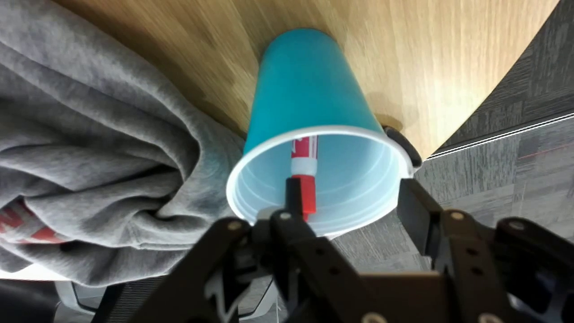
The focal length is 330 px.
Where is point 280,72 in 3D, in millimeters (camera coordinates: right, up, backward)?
(-5, 50, -186)

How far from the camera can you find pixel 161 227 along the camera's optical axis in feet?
0.737

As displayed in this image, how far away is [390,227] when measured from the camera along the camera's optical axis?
2.036m

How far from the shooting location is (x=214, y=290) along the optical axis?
0.092 metres

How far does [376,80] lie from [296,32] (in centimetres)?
7.7

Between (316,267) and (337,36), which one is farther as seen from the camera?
(337,36)

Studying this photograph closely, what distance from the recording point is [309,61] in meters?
0.186

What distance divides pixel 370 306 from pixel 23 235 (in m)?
0.287

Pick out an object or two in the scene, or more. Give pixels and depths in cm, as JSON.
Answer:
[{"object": "marker", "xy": [304, 168], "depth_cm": 20.5}, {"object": "cup", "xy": [310, 89], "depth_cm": 16.3}]

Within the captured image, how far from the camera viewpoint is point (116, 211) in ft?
0.732

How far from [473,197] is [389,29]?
1.796m

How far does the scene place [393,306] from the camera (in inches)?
3.27

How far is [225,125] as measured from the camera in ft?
0.946

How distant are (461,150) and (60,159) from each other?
1530mm

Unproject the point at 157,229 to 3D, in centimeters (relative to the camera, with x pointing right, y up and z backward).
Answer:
(-9.1, -4.6, -22.6)

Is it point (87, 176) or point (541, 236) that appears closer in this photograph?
point (541, 236)

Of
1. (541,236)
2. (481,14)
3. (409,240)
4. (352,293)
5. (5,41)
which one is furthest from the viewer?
(409,240)

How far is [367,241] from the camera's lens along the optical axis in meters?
2.171
